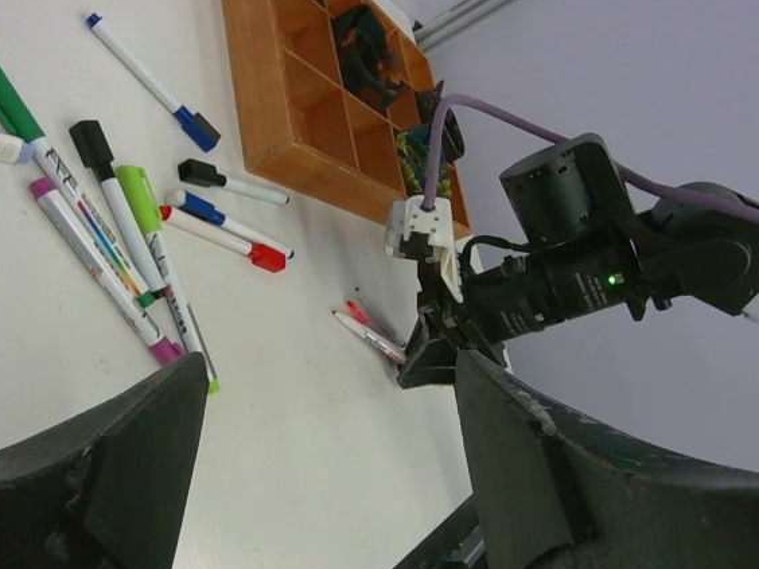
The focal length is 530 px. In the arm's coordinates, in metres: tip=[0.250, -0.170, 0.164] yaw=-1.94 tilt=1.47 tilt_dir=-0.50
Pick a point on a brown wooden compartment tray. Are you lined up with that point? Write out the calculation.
Brown wooden compartment tray: at (250, 93)
Where the gripper would land if lowered vertically: (57, 448)
Gap right in the image ≈ 0.065 m
Gap up in the image ≈ 0.279 m
Image right, in the arm's axes = (cos(yaw), sin(yaw)) = (cos(-1.94), sin(-1.94)) = (-0.361, -0.933)
Image up, in the arm's axes = (-sin(yaw), cos(yaw)) = (0.933, -0.361)
Move = gap right · image right + gap up · image up = 0.065 · (-0.361, -0.933) + 0.279 · (0.933, -0.361) = (0.237, -0.161) m
Goal = tip + move = (0.250, -0.170) + (0.237, -0.161) = (0.487, -0.331) m
Length of the move = √(0.237² + (-0.161)²) = 0.287 m
Lined up (within 0.02 m)? 0.287 ≥ 0.02, so no
